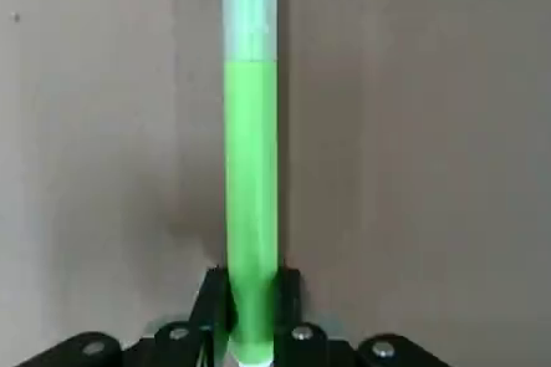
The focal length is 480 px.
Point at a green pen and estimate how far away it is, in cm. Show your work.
Pixel: (251, 152)
Edges: (224, 150), (278, 150)
Size in pixels = 278 − 224 = 54 px
Actual size ≈ 1.5 cm
Depth = focal length × actual size ÷ size in pixels = 480 × 1.5 ÷ 54 = 13.3 cm
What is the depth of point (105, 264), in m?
0.16
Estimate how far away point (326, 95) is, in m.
0.15
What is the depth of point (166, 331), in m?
0.11
